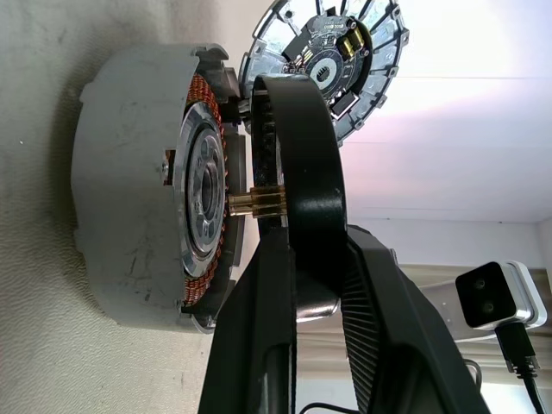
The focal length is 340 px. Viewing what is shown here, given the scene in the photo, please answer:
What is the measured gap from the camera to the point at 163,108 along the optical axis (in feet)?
0.24

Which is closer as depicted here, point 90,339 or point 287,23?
point 90,339

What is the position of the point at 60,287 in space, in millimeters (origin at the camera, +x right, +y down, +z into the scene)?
(-51, 19, 81)

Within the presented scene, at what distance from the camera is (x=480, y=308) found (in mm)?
240

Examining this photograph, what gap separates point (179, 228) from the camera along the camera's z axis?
7.4 cm

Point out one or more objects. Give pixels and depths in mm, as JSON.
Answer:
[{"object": "short brass shaft", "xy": [254, 202], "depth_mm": 125}]

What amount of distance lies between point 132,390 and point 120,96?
0.320 ft

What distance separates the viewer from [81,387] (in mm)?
89

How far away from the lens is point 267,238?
8.4 cm

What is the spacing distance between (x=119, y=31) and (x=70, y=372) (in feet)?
0.31

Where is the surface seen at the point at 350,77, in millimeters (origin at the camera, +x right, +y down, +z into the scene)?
(34, -61, 157)

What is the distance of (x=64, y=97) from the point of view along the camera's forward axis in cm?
7.7

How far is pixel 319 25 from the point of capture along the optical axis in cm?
13.0

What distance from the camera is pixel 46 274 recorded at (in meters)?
0.08

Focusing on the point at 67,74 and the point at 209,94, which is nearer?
the point at 67,74

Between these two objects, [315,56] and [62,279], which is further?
[315,56]

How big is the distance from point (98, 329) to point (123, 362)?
21 millimetres
